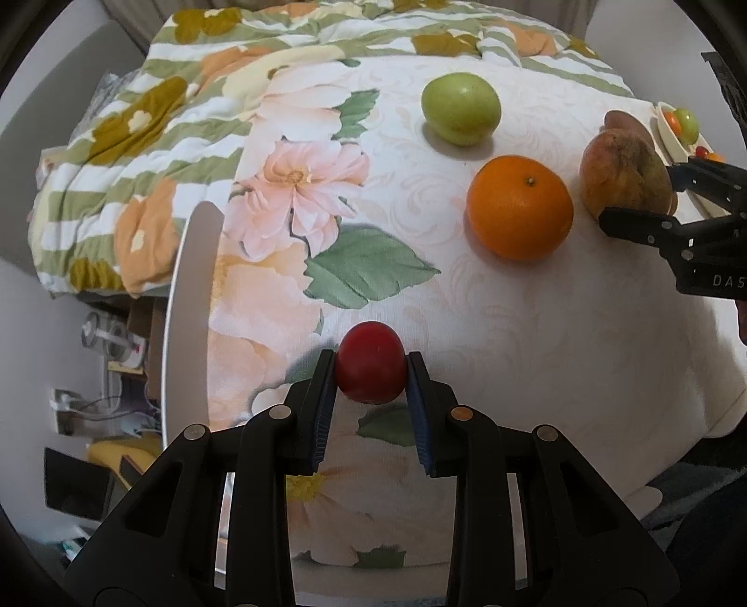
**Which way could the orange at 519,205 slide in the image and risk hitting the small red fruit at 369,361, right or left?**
left

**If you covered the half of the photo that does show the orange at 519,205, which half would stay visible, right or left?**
left

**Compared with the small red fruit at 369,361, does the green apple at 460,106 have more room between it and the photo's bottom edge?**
yes

